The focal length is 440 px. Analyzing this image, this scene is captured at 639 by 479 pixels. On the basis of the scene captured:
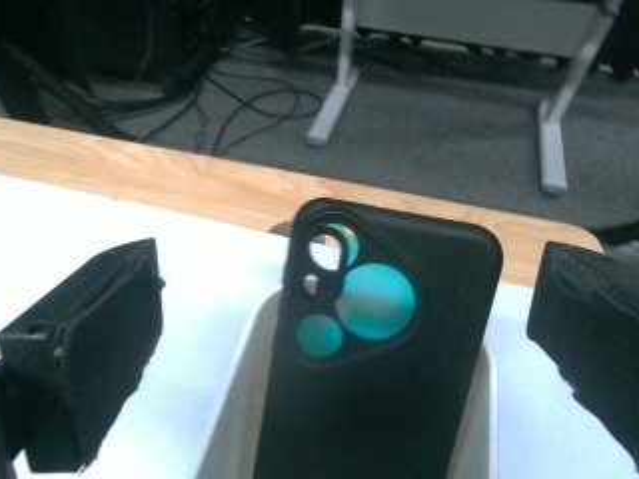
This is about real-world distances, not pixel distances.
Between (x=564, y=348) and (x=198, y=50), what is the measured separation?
180.2cm

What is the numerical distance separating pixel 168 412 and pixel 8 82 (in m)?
1.48

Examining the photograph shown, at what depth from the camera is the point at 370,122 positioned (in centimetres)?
157.0

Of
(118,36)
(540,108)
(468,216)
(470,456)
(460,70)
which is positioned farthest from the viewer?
(460,70)

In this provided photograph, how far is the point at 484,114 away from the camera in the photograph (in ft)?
5.36

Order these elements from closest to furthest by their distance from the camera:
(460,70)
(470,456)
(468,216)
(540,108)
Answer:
1. (470,456)
2. (468,216)
3. (540,108)
4. (460,70)

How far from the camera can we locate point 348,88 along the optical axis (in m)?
1.65

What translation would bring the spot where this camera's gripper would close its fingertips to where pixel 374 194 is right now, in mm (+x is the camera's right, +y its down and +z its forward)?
(46, -47, 286)

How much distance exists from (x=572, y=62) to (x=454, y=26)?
38.1cm

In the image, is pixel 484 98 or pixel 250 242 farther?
pixel 484 98

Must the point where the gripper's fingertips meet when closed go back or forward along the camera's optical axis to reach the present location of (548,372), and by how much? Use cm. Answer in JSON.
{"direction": "forward", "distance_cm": 16.6}

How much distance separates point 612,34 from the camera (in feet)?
5.74

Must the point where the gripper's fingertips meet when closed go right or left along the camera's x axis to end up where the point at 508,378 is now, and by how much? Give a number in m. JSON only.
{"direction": "right", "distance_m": 0.113}

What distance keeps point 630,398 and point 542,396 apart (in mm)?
227

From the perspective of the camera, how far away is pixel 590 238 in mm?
378

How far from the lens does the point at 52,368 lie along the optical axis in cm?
6.1

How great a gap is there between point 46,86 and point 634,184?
6.188 feet

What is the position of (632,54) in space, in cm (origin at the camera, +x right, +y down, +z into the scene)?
(123.7, -73.3, 176.4)

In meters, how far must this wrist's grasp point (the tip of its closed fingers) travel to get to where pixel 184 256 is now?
0.23

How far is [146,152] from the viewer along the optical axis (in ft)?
1.40

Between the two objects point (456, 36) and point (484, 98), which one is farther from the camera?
point (484, 98)

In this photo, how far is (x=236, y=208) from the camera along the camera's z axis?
0.38 meters

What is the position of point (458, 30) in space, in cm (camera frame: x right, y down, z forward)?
(45.5, -68.6, 144.0)

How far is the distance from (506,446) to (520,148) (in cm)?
145.6

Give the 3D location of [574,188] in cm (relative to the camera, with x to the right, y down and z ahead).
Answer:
(80.1, -16.0, 139.7)

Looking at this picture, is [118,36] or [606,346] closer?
[606,346]

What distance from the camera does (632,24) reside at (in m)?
1.71
